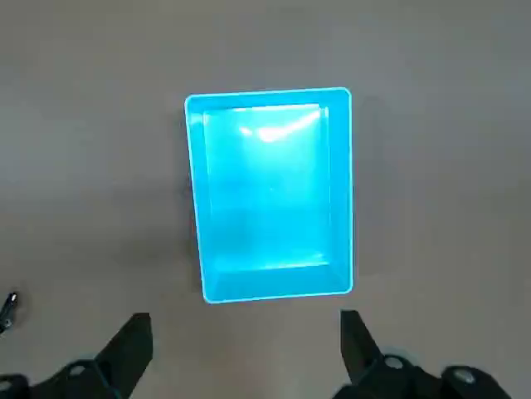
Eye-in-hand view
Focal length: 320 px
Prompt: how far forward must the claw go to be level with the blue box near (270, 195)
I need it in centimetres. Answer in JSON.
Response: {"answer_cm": 43.0}

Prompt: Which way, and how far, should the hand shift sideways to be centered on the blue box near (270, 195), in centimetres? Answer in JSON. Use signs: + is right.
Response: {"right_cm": 1.3}

